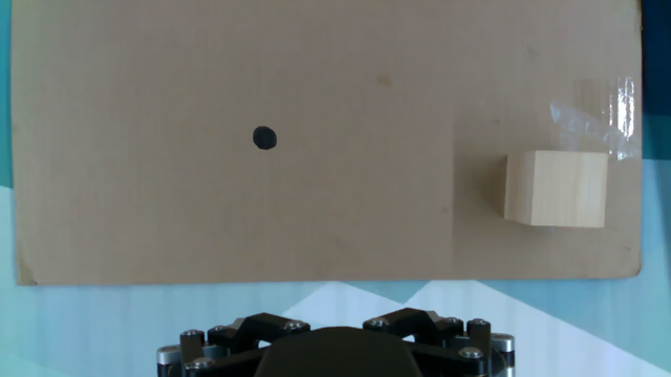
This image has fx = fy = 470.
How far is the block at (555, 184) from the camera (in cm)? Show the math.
Actual size ≈ 6.0 cm
Endpoints: (554, 225), (557, 151)
Apparent size = √((557 − 554)² + (225 − 151)²) = 74 px
Distance from the camera = focal length × actual size / apparent size = 470 × 6.0 / 74 = 38.1 cm
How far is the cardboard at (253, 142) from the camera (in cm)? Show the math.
Actual size ≈ 49.9 cm
Endpoints: (14, 142), (557, 142)
Apparent size = 557 − 14 = 543 px
Distance from the camera = focal length × actual size / apparent size = 470 × 49.9 / 543 = 43.2 cm
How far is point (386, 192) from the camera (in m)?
0.440
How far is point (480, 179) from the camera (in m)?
0.441
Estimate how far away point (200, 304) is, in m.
0.444
